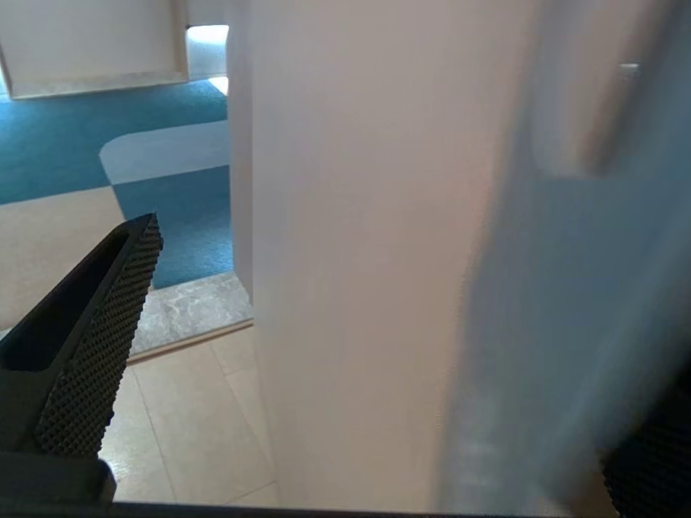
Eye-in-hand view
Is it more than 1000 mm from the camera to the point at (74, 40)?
yes
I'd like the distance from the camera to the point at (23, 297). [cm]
The camera is 133.0 cm from the point at (23, 297).
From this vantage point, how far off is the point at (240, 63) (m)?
1.011 m, roughly.
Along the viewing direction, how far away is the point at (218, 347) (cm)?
The camera is 128.7 cm from the point at (218, 347).
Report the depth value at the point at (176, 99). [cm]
About 263.5 cm from the camera.
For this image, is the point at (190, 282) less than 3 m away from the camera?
yes
